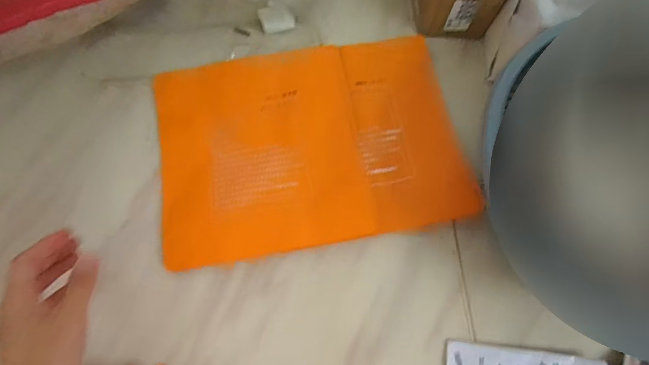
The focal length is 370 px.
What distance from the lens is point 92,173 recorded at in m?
0.420

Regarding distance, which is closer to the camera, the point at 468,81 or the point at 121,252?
the point at 121,252

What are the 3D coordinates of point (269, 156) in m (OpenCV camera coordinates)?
(-0.064, -0.030, 0.426)

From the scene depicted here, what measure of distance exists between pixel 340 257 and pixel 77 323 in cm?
23.8

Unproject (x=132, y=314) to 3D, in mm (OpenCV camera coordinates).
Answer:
(-198, 136, 376)

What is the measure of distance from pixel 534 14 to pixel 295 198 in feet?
1.044

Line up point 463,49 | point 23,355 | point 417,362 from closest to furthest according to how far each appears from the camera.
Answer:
1. point 23,355
2. point 417,362
3. point 463,49

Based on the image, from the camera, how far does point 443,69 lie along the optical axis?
0.485m

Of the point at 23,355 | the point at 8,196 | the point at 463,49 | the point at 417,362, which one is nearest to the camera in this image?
the point at 23,355

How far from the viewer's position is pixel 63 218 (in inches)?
15.56

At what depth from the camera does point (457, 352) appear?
0.368m

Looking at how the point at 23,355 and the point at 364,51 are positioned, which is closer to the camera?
the point at 23,355

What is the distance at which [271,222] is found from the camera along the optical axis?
402 mm

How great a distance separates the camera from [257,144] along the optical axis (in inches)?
16.84

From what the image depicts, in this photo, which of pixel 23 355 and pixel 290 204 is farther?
pixel 290 204

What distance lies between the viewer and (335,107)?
17.16 inches

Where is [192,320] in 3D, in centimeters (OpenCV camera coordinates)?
(-13.5, 14.1, 37.4)

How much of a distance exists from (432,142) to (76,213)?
1.344ft

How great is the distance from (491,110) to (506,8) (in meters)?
0.180

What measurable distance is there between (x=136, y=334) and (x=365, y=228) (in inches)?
10.23

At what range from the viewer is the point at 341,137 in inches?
16.88

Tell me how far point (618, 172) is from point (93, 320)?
55.8 cm

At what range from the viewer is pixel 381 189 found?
0.419m
